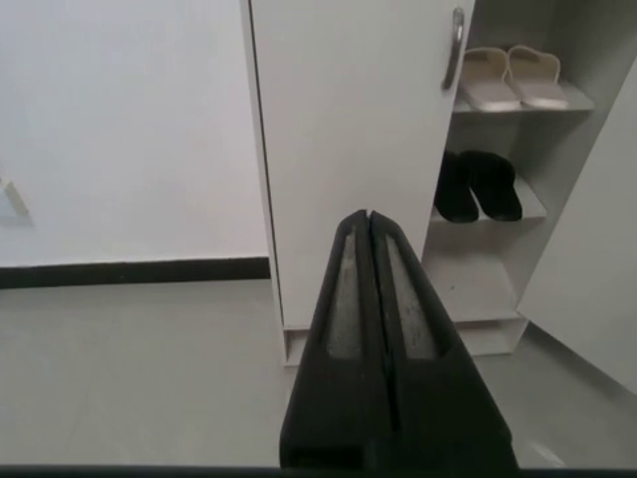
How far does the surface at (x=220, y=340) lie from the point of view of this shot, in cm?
113.6 centimeters
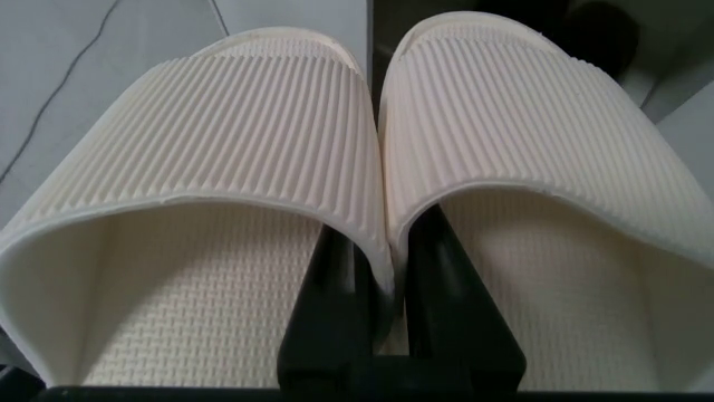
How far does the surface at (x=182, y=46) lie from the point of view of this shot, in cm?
105.6 centimeters
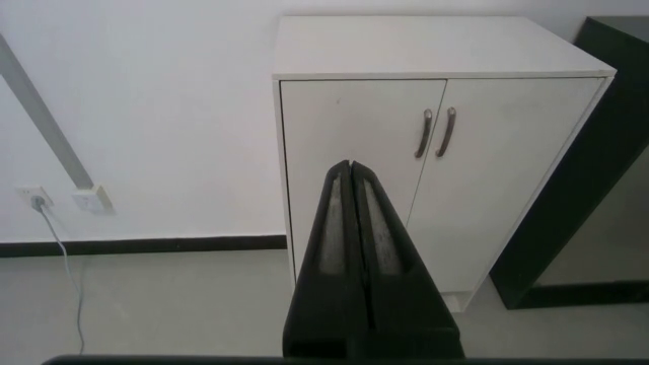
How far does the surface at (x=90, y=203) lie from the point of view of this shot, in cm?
108.0 centimeters
